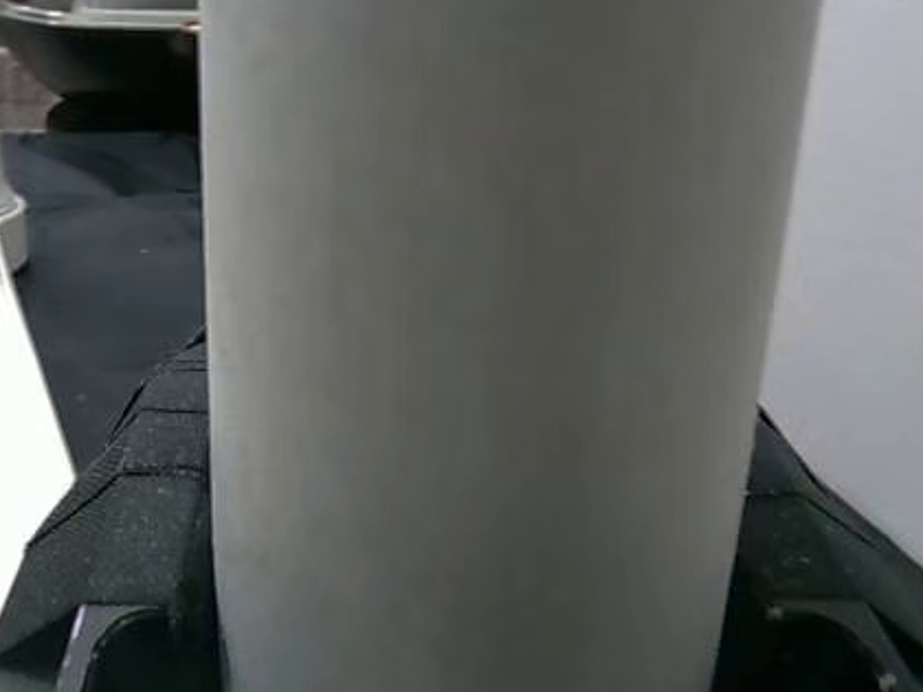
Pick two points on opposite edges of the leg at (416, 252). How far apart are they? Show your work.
True size ≈ 4.0 cm
Endpoints: (205, 252), (781, 252)
Size in the image = 781 - 205 = 576 px
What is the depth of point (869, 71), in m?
0.363
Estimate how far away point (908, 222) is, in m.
0.351
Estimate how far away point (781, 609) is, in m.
0.058
